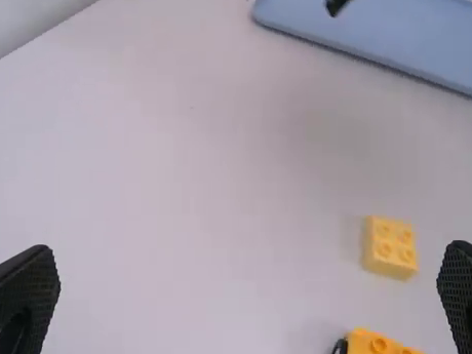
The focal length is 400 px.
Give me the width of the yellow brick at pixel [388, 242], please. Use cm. 3.6 centimeters
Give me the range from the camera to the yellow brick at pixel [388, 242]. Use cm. 29.3 centimeters
